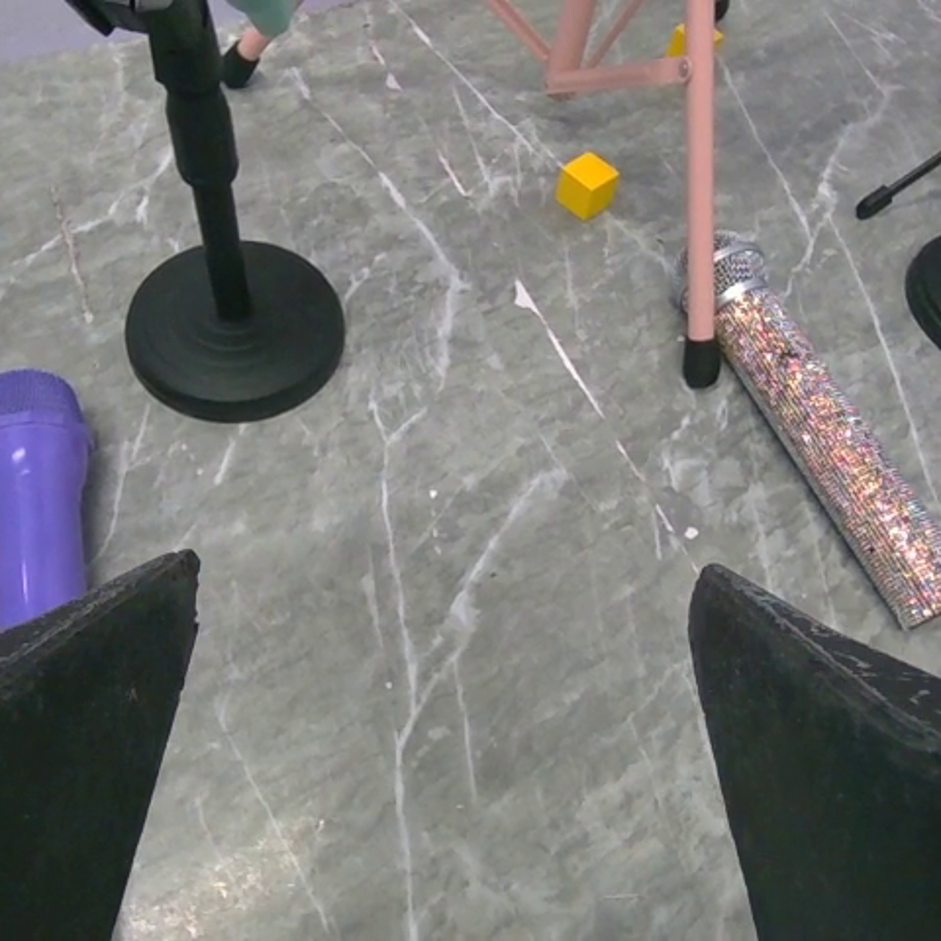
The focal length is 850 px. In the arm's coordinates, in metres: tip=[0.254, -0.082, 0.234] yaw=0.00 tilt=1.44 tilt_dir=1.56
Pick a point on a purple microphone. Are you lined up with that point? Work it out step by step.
Purple microphone: at (30, 436)
Spot straight below the gripper: (398, 808)
Gap right in the image ≈ -0.163 m
Gap up in the image ≈ 0.133 m
Image right, in the arm's axes = (cos(yaw), sin(yaw)) = (cos(0.00), sin(0.00)) = (1.000, 0.000)
Image up, in the arm's axes = (-sin(yaw), cos(yaw)) = (0.000, 1.000)
Move = gap right × image right + gap up × image up = -0.163 × (1.000, 0.000) + 0.133 × (0.000, 1.000) = (-0.163, 0.133) m
New position = tip + move = (0.254, -0.082) + (-0.163, 0.133) = (0.091, 0.051) m
Distance to move = √((-0.163)² + 0.133²) = 0.210 m
Lined up (within 0.02 m)? 0.210 ≥ 0.02, so no
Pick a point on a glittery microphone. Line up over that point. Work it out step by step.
Glittery microphone: at (902, 547)
Spot straight below the gripper: (398, 808)
Gap right in the image ≈ 0.225 m
Gap up in the image ≈ 0.115 m
Image right, in the arm's axes = (cos(yaw), sin(yaw)) = (cos(0.00), sin(0.00)) = (1.000, 0.000)
Image up, in the arm's axes = (-sin(yaw), cos(yaw)) = (0.000, 1.000)
Move = gap right × image right + gap up × image up = 0.225 × (1.000, 0.000) + 0.115 × (0.000, 1.000) = (0.225, 0.115) m
New position = tip + move = (0.254, -0.082) + (0.225, 0.115) = (0.479, 0.033) m
Distance to move = √(0.225² + 0.115²) = 0.253 m
Lined up before moving (within 0.02 m)? 0.253 ≥ 0.02, so no
